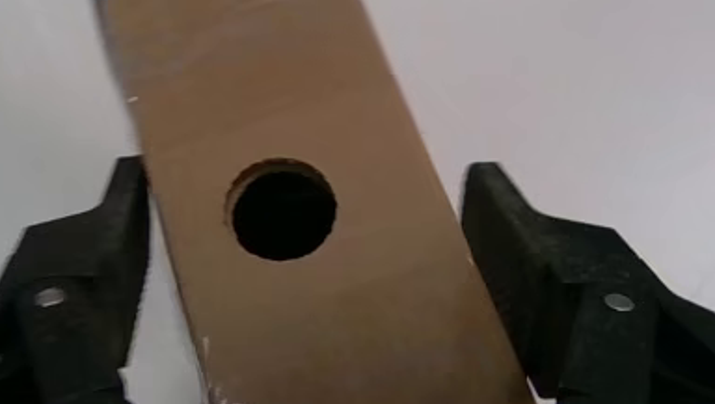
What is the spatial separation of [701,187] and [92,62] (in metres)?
0.28

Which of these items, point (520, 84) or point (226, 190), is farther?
point (520, 84)

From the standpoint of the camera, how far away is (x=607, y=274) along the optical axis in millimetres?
126

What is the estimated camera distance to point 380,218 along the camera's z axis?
0.14 metres

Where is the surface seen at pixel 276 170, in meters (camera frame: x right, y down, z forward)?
(-0.015, -0.006, 0.142)

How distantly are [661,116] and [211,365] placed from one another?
1.039ft

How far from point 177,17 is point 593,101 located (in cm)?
28.2

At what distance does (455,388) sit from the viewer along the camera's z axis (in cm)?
13.0

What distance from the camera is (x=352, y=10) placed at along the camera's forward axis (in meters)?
0.15

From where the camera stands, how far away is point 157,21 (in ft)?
0.48

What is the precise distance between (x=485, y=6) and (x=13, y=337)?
1.105 ft

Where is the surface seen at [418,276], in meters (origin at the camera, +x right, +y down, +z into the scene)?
(0.009, 0.012, 0.136)

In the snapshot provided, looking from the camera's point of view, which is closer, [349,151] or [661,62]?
[349,151]

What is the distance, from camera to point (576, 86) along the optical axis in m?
0.39

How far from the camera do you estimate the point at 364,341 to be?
0.430 feet

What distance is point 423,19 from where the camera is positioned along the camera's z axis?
401 mm

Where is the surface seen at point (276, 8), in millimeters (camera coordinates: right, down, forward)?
(-16, -36, 151)

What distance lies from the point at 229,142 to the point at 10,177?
9.74 inches

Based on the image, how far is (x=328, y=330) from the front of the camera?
0.13 metres

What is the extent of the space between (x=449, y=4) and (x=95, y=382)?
341 mm
